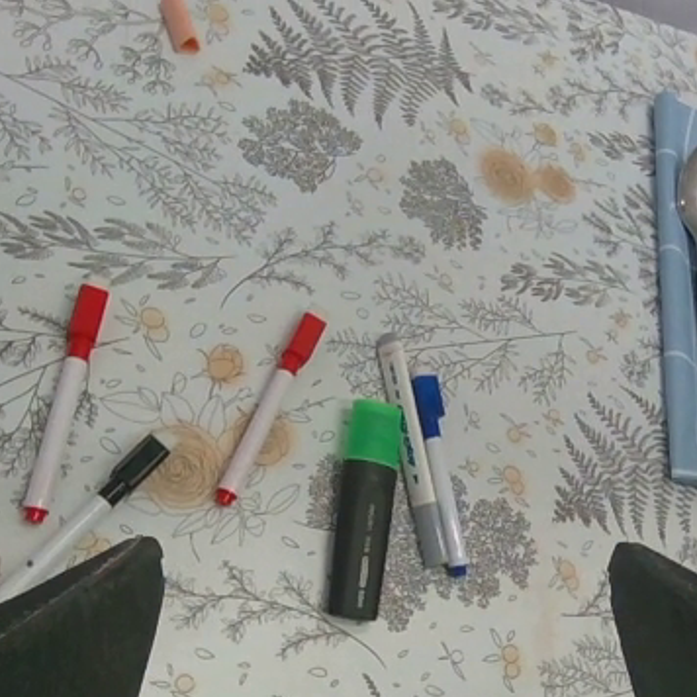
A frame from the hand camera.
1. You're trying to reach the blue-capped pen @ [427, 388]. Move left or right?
right
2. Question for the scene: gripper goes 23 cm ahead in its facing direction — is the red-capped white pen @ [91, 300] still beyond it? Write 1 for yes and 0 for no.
0
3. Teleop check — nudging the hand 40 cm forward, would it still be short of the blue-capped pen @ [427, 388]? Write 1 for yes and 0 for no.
0
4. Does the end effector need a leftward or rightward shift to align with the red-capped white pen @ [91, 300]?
left
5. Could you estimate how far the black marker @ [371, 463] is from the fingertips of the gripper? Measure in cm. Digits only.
21.5
